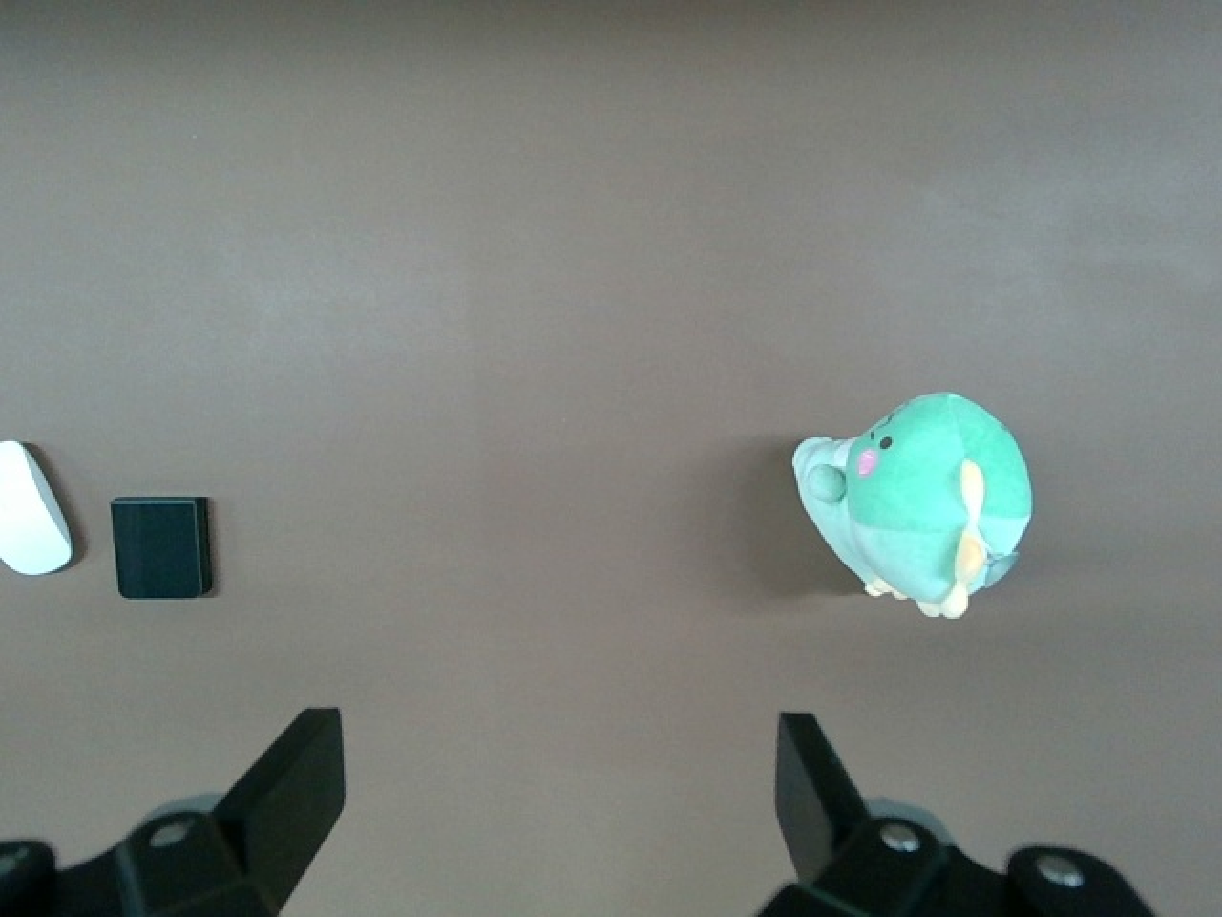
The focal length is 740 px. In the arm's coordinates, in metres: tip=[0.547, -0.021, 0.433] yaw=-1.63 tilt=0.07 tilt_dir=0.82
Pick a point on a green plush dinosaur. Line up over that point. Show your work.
Green plush dinosaur: pixel (921, 493)
Where the gripper would land: (625, 494)
Error right in the image ≈ 0.173 m
Error up in the image ≈ 0.020 m
Image right, in the arm's axes = (cos(yaw), sin(yaw)) = (cos(-1.63), sin(-1.63)) = (-0.059, -0.998)
Image up, in the arm's axes = (-sin(yaw), cos(yaw)) = (0.998, -0.059)
Move = error right × image right + error up × image up = 0.173 × (-0.059, -0.998) + 0.020 × (0.998, -0.059) = (0.010, -0.174) m
Goal = tip + move = (0.547, -0.021) + (0.010, -0.174) = (0.557, -0.195) m
Distance to move = √(0.010² + (-0.174)²) = 0.174 m
Lined up already (within 0.02 m)? 0.174 ≥ 0.02, so no
